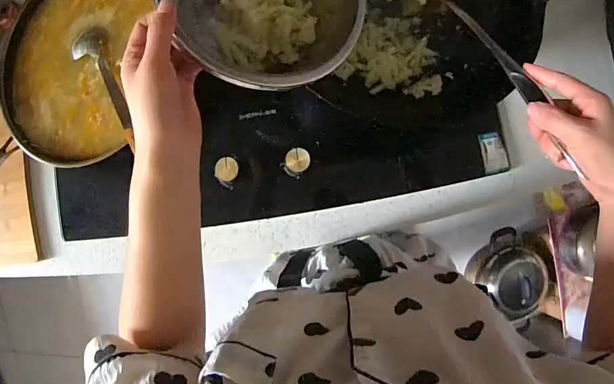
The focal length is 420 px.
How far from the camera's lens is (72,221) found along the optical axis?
614 mm

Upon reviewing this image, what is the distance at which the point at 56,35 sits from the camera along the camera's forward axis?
49.4 cm

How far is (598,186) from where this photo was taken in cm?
26.7

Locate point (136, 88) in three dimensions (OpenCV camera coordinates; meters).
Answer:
(-0.133, -0.074, 0.295)

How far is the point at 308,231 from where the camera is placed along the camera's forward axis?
62.9 centimetres

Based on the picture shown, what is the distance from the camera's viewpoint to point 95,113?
0.500 metres

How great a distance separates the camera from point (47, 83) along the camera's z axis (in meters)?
0.493

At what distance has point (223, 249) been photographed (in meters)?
0.639

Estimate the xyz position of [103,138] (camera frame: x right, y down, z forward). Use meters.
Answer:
(-0.270, -0.060, 0.502)

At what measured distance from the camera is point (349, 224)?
0.636 metres

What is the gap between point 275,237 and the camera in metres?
0.629
